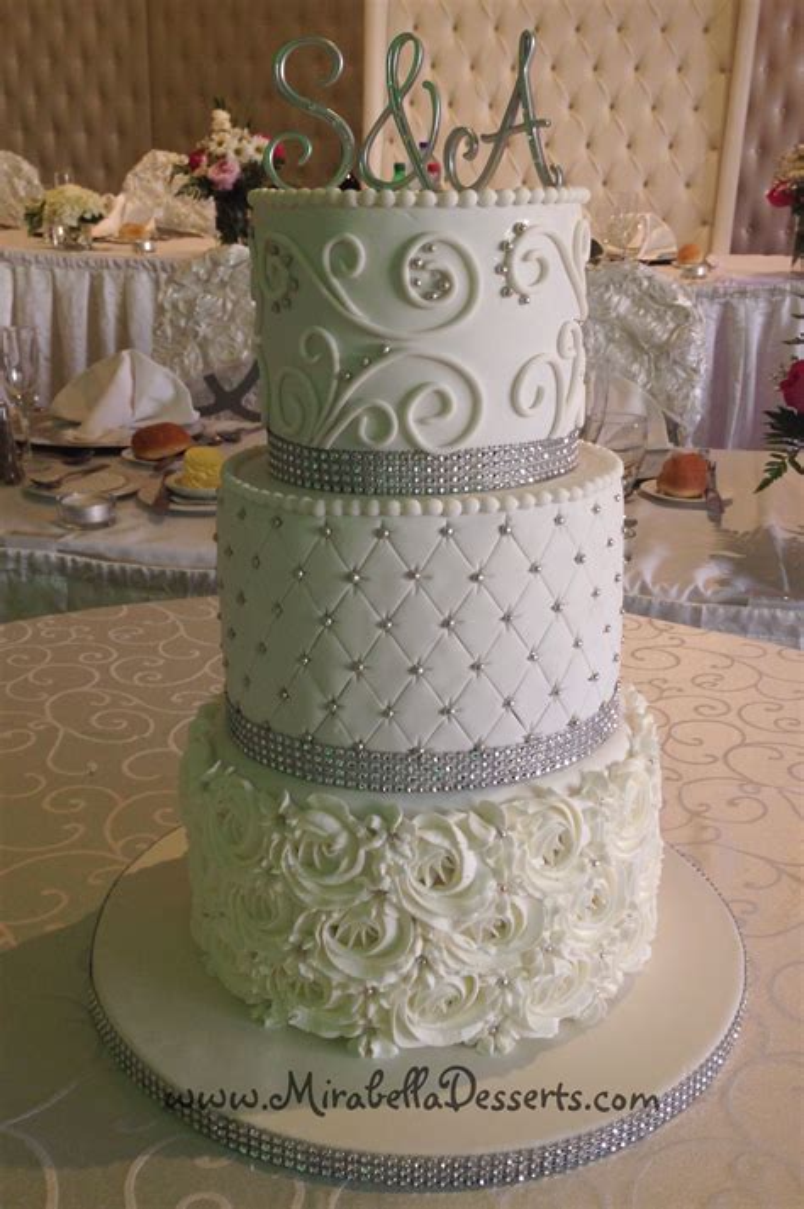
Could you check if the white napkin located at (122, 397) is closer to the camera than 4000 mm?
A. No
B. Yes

B. Yes

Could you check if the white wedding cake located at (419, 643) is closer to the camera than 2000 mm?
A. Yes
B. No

A. Yes

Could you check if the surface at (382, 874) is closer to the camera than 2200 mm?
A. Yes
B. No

A. Yes

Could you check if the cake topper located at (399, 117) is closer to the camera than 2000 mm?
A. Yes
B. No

A. Yes

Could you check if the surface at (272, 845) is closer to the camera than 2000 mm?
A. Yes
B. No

A. Yes

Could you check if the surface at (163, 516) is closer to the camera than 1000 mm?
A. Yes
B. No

B. No

